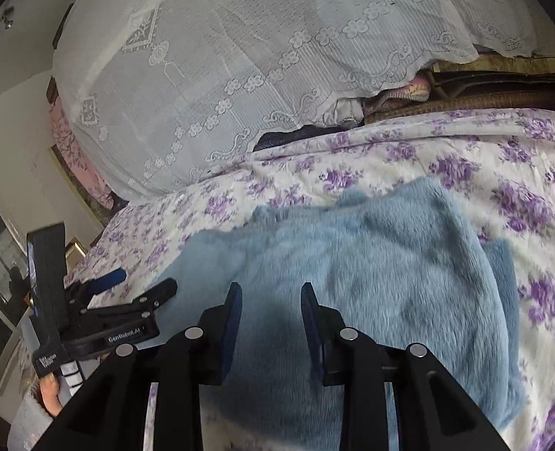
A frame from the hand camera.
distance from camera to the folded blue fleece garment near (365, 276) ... 15 centimeters
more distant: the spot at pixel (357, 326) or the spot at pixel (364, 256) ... the spot at pixel (364, 256)
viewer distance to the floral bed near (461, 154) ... 19 centimeters
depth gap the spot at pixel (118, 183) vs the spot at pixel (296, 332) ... 78 centimeters
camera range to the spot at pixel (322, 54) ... 38 centimeters
